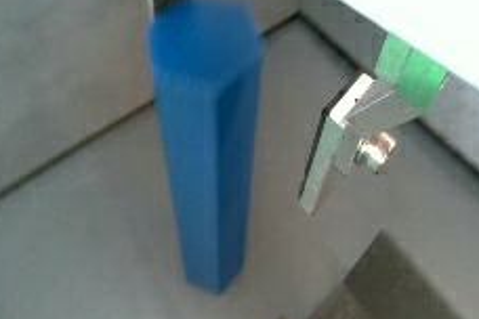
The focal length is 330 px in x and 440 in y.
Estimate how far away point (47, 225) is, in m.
0.27
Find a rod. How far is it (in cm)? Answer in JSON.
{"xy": [206, 141], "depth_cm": 13.7}
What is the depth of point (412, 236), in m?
0.26
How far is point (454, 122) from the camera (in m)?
0.28
